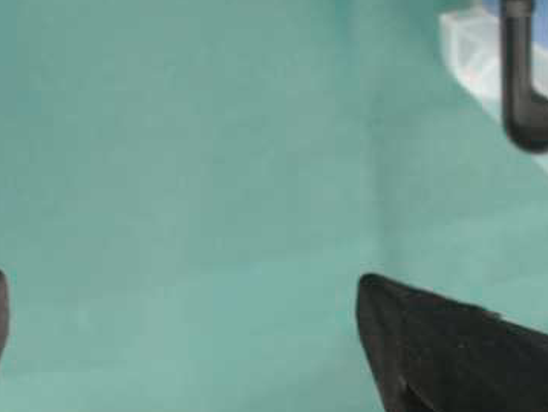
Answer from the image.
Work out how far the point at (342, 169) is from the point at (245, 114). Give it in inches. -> 1.9 in
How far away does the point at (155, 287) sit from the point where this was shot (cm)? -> 42.1 cm
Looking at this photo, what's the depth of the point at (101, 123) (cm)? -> 38.4 cm
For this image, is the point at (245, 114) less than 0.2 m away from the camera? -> No
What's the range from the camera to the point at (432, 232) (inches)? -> 17.2 in
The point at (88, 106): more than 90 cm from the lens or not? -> No
